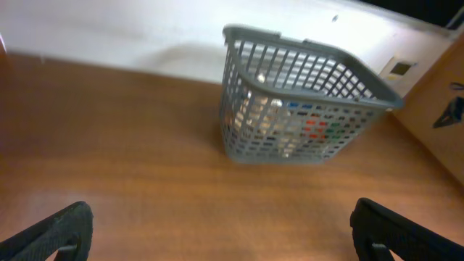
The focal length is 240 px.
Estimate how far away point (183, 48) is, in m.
0.815
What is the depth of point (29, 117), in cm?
58.0
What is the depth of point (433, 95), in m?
1.034
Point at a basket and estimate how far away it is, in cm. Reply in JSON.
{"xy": [303, 98], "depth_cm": 47.1}
